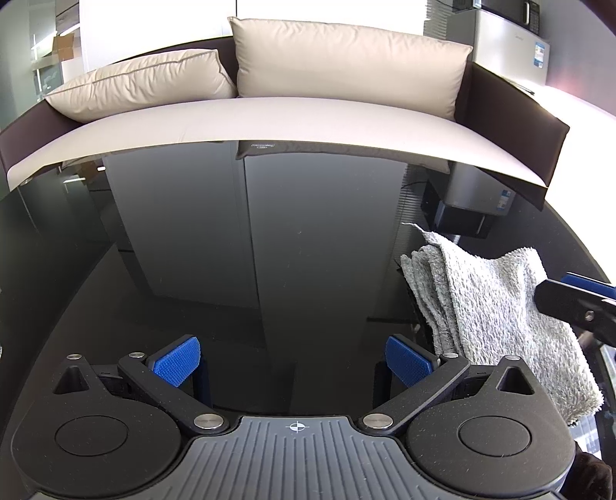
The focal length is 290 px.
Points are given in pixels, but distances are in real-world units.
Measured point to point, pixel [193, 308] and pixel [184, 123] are 0.671 metres apart.
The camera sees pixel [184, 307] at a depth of 0.191 metres.
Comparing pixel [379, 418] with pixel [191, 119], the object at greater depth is pixel [191, 119].
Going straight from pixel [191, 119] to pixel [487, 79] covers 1.130 metres.
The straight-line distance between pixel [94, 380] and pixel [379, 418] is 0.081 metres.
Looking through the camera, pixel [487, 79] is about 0.778 metres away.
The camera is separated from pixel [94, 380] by 0.066 metres.
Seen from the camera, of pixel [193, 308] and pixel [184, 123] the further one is pixel [184, 123].
